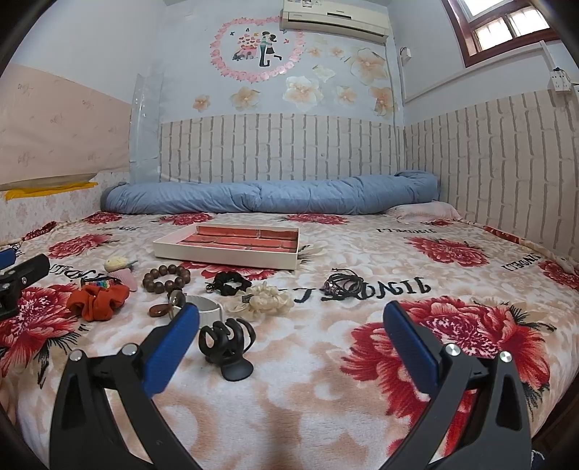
How far from the camera would you say the point at <147, 192> is? Give it in inches. Digits only.

41.0

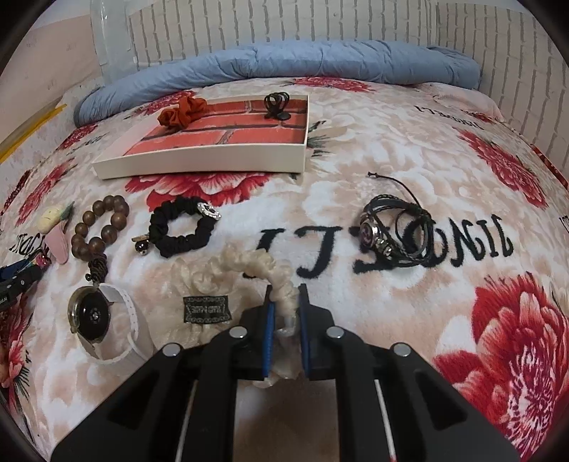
How far from the camera would you say the point at <377, 189> is? Give it in inches. Digits only.

8.3

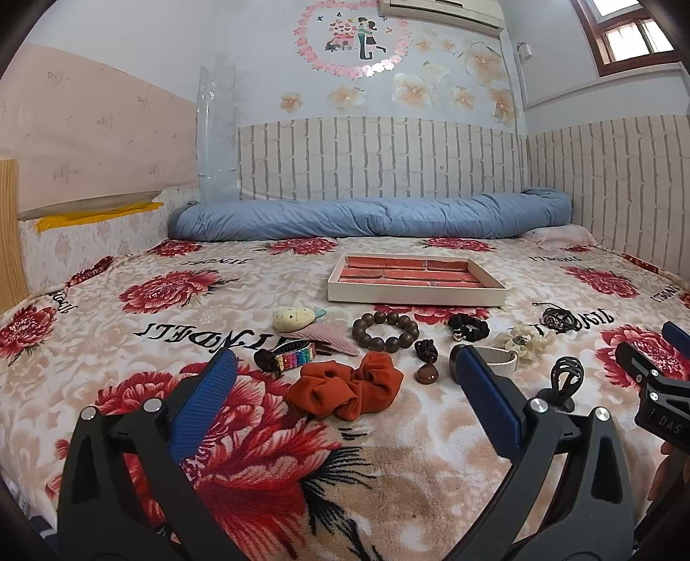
How far from the camera would you say the point at <197, 404> is? Give it in inches. Digits only.

2.9

